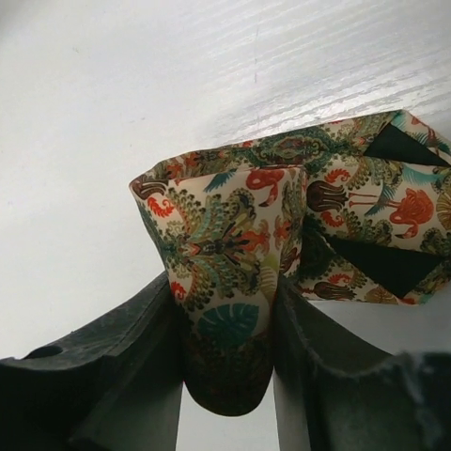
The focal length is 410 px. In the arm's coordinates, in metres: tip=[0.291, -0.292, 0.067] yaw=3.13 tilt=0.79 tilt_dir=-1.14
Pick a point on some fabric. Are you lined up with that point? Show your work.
Fabric: at (349, 206)
Going straight down, the gripper lands at: (274, 246)
Error right in the picture ≈ 0.037 m
Error up in the picture ≈ 0.023 m
Picture right, in the arm's axes = (cos(yaw), sin(yaw)) = (cos(3.13), sin(3.13)) = (-1.000, 0.012)
Picture up, in the arm's axes = (-sin(yaw), cos(yaw)) = (-0.012, -1.000)
Move = error right × picture right + error up × picture up = 0.037 × (-1.000, 0.012) + 0.023 × (-0.012, -1.000) = (-0.037, -0.023) m
Goal = tip + move = (0.291, -0.292) + (-0.037, -0.023) = (0.254, -0.315) m
Distance to move = √((-0.037)² + (-0.023)²) = 0.044 m
Lined up (within 0.02 m)? 0.044 ≥ 0.02, so no
